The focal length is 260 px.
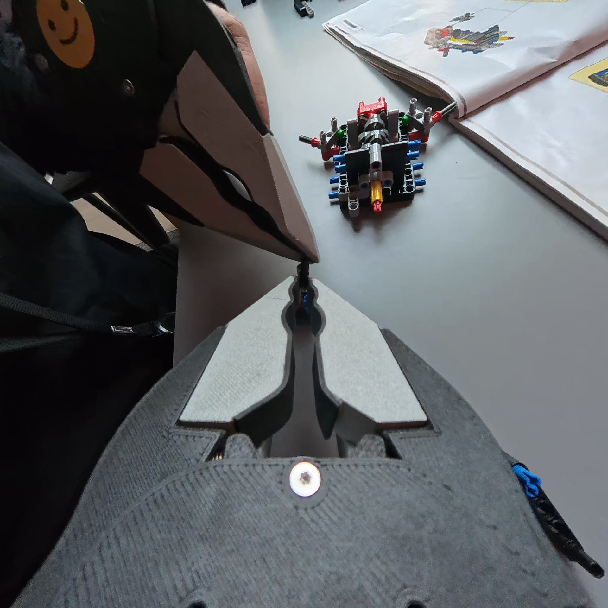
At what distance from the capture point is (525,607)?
36mm

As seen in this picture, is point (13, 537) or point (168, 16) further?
point (13, 537)

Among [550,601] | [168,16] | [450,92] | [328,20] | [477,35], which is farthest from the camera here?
[328,20]

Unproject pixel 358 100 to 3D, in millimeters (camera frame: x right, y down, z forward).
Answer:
(55, -202, 253)

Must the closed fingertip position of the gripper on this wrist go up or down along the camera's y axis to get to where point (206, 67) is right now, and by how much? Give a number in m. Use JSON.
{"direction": "up", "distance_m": 0.084}

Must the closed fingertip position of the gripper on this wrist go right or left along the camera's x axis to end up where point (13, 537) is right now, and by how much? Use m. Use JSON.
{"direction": "left", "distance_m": 0.173}

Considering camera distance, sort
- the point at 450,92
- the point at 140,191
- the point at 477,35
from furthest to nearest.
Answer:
the point at 477,35
the point at 450,92
the point at 140,191

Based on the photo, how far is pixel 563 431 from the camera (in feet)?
0.39

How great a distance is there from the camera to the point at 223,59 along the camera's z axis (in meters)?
0.10

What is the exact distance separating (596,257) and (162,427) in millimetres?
223

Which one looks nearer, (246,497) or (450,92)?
(246,497)

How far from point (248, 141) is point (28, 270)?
0.20 m

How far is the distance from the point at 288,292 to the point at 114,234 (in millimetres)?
1405

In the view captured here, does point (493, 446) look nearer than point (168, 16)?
Yes

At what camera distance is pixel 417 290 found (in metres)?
0.16

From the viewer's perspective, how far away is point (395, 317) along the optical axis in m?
0.16

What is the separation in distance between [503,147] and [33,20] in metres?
0.27

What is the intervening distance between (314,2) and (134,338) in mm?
512

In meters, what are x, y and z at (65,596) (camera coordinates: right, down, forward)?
(-0.035, 0.042, 0.037)

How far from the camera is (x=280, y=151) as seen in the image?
0.405 ft

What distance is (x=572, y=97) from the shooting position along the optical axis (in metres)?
0.18

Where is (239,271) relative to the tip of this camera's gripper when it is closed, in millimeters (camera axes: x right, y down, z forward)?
(-52, -13, 55)

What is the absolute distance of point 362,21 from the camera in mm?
304

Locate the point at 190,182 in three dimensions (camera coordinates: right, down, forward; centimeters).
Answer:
(-5.8, -6.2, 13.0)

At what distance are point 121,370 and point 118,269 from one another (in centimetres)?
9.6

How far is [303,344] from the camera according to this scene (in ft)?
0.55

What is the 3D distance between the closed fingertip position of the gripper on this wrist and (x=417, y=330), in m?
0.07
